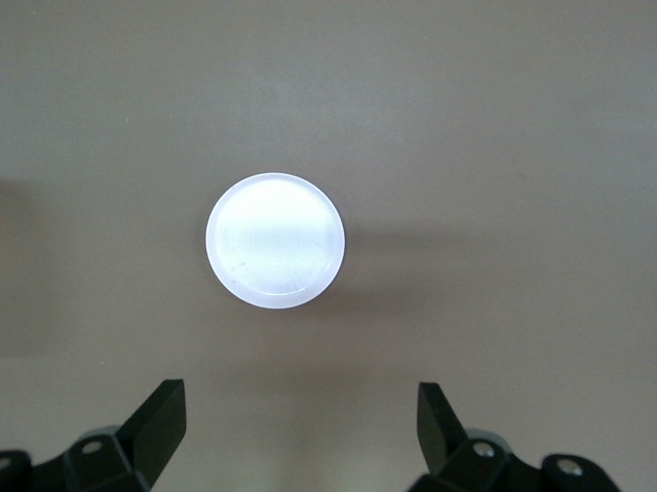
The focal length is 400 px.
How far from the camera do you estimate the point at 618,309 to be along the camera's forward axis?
56.6cm

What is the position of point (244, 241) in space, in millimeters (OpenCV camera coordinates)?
(-117, -9, 540)

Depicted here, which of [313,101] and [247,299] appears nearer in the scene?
[313,101]

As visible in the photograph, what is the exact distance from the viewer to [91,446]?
0.352 feet

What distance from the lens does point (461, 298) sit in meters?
0.563

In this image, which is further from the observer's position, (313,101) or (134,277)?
(134,277)

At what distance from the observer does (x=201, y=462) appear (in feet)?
1.998

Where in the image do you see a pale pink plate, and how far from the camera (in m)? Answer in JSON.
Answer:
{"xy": [276, 239], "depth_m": 0.540}

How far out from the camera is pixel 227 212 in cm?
53.0

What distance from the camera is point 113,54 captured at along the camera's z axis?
1.629 ft

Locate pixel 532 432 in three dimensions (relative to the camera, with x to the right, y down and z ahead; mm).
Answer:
(307, 282, 601)

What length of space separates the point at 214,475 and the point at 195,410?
0.375 feet

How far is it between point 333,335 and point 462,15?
45.4cm

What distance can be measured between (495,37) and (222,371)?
1.920 feet

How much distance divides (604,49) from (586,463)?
1.916 feet

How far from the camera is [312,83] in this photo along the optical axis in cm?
50.6

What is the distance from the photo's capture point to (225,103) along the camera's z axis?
50.9 cm
